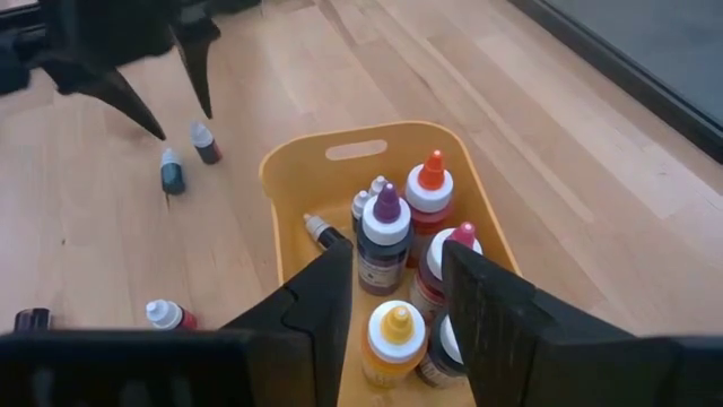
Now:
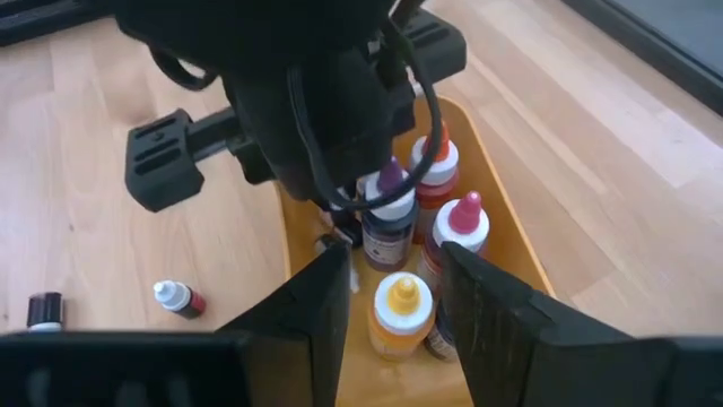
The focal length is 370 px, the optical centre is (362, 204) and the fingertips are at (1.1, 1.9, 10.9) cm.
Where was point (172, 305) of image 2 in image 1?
[163, 325]
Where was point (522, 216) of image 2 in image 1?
[512, 244]
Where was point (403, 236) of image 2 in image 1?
[397, 261]
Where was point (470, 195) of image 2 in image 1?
[464, 225]
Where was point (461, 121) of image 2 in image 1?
[456, 150]
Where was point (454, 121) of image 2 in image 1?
[449, 150]
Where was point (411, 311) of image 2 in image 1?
[404, 340]
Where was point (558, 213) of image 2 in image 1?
[548, 240]
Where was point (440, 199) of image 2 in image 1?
[434, 226]
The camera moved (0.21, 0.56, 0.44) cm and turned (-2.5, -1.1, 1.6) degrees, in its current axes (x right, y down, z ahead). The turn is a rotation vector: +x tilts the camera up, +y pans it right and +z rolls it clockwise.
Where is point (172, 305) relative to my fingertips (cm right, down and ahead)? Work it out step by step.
In image 1: (163, 325)
Lens distortion: small
With the camera's turn undone = (163, 325) rotated by (2.5, 1.1, -1.6) degrees = (178, 312)
Disparity in y = 312 − 305 = 7 px, too small to triangulate
Depth ≈ 24.0 cm
Right of the camera = (x − centre x) × depth / focal length = (172 − 362) × 24.0 / 370 = -12.3 cm
Down from the camera = (y − centre y) × depth / focal length = (305 − 204) × 24.0 / 370 = 6.6 cm
From the fingertips = (right, down, depth) − fingertips = (-12.3, 6.6, 24.0) − (1.1, 1.9, 10.9) = (-13.4, 4.7, 13.1) cm
Between the fingers? no
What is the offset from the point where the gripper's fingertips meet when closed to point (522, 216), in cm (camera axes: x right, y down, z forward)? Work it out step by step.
In image 1: (512, 244)
Lens distortion: small
With the camera's turn undone = (512, 244) rotated by (2.5, 1.1, -1.6) degrees = (521, 224)
Disparity in y = 224 − 216 = 8 px, too small to triangulate
Depth ≈ 29.8 cm
Right of the camera = (x − centre x) × depth / focal length = (522 − 362) × 29.8 / 370 = 12.9 cm
Down from the camera = (y − centre y) × depth / focal length = (216 − 204) × 29.8 / 370 = 1.0 cm
From the fingertips = (right, down, depth) − fingertips = (12.9, 1.0, 29.8) − (1.1, 1.9, 10.9) = (11.8, -0.9, 18.9) cm
Between the fingers? no
